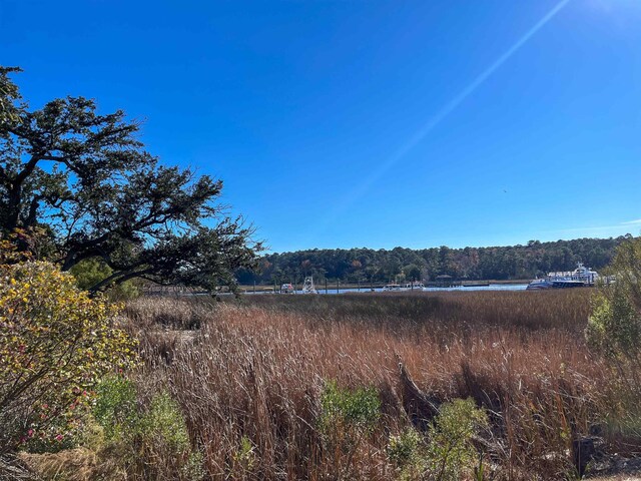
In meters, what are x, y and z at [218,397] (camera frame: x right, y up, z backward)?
(-1.14, -1.76, -4.80)

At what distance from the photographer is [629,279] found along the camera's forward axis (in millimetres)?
5141

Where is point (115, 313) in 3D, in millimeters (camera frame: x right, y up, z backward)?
(-1908, -676, -3990)

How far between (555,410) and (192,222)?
11479 mm

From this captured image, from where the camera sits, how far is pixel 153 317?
550 inches

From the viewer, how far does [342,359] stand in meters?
6.06

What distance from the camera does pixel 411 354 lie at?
6.70 meters

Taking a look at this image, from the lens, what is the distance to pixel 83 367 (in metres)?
3.15

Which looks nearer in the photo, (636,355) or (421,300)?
(636,355)

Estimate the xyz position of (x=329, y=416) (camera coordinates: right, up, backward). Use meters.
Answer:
(0.07, -1.40, -3.42)

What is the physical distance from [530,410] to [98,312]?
168 inches

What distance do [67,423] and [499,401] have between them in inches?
183

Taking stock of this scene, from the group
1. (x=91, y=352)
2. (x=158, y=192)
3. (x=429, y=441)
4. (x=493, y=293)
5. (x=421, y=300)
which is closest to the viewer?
(x=91, y=352)

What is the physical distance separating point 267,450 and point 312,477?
1.93 feet

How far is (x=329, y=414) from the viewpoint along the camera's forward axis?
3.41 metres

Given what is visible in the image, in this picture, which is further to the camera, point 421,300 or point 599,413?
point 421,300

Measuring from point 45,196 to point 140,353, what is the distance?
25.4ft

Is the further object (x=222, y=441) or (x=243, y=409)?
(x=243, y=409)

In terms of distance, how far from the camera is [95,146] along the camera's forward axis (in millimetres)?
12250

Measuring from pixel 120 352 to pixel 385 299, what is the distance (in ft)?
71.9

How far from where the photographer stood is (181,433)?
11.3 ft

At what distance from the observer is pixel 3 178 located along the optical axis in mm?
11680

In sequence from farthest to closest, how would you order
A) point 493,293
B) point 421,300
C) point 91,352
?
point 493,293
point 421,300
point 91,352
